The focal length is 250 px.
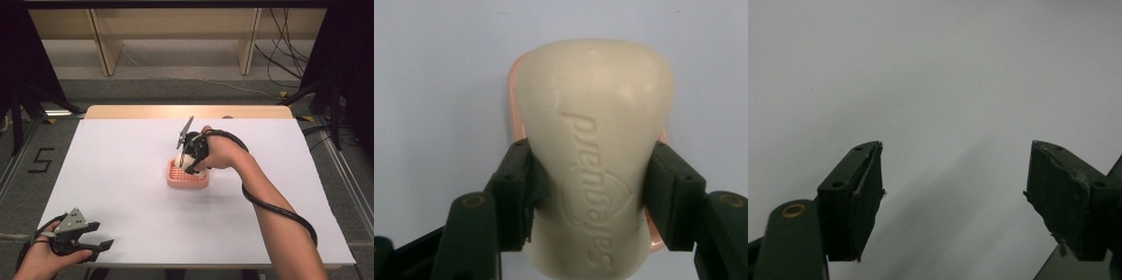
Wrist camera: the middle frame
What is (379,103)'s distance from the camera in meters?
0.169

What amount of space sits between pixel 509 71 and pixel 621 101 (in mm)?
106

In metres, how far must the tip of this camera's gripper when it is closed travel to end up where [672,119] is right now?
0.097

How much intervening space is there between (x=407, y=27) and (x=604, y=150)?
0.555ft

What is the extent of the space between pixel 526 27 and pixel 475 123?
75mm

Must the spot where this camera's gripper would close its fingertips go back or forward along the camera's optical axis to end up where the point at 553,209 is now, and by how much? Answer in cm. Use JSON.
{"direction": "back", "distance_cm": 2.6}

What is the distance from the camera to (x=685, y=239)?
0.246 feet

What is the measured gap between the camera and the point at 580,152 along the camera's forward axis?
79mm

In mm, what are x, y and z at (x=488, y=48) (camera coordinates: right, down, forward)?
(-50, -62, 173)

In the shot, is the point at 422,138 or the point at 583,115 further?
the point at 422,138

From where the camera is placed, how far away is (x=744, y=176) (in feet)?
0.586

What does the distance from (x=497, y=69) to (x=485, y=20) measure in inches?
1.38

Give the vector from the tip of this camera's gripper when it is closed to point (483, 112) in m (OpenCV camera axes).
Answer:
(-0.062, -0.025, 0.059)

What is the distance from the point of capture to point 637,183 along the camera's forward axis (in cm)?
8.5

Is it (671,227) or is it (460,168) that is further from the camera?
(460,168)

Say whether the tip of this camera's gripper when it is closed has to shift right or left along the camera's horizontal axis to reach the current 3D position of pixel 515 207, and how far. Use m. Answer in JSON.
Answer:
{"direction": "left", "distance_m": 0.023}

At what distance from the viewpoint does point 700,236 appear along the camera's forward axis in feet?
0.233

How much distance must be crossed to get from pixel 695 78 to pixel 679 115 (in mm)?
29

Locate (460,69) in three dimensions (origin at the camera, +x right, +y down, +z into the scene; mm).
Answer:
(-67, -48, 172)

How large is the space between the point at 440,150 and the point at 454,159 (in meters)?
0.011

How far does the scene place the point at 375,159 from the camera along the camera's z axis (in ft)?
0.551

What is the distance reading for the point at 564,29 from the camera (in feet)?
0.576

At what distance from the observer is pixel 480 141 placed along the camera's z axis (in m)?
0.171

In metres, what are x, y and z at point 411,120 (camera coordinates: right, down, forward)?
(-0.099, -0.013, 0.169)

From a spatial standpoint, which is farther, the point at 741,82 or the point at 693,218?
the point at 741,82
